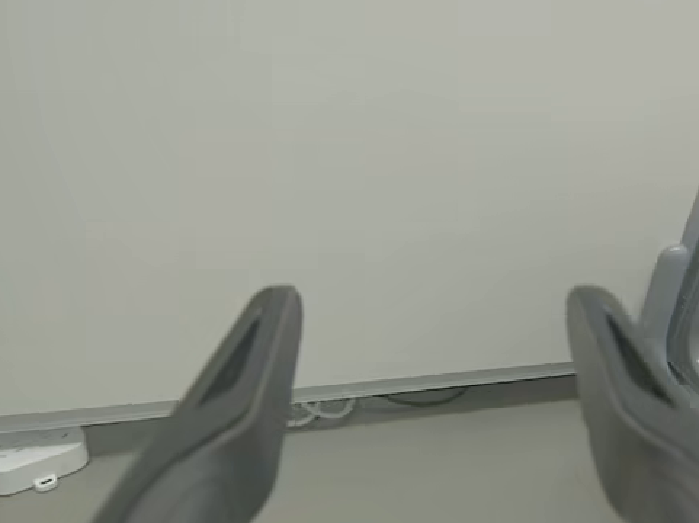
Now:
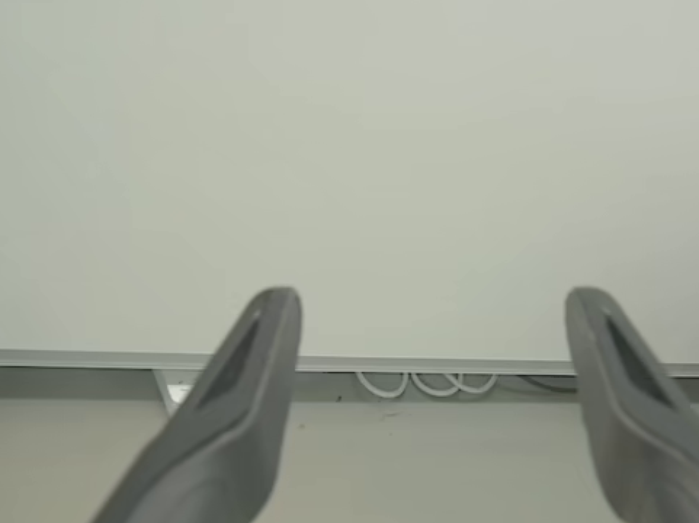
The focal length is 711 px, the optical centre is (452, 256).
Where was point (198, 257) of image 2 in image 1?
out of view
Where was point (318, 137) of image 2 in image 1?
[124, 167]
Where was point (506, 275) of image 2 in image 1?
[350, 296]
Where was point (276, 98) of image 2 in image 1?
[69, 128]
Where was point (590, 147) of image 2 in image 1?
[422, 159]
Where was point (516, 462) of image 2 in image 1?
[379, 487]
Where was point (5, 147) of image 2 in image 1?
out of view
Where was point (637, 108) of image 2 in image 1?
[465, 116]
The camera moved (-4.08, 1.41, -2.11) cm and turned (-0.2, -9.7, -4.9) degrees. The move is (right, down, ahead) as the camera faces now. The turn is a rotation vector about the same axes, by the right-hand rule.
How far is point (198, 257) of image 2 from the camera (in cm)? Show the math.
Match in image 1: out of view, so can't triangulate
Estimated depth ~ 68.6 cm
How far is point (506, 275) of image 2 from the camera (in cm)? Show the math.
Match in image 1: (350, 296)
Lens distortion: small
Without the rotation = (350, 296) rotated by (0.2, 9.7, 4.9) degrees = (468, 289)
Disparity in x = 468 - 506 = -38 px
Pixels from centre = 468 - 452 = 16 px
Depth = (focal length * move right - pixels from centre * move ahead) / disparity = (711 * (-4.08) - 16 * (-2.11)) / (-38) = (-2900.88 - (-33.76)) / (-38) = -2867.12 / (-38) = 75.5 cm
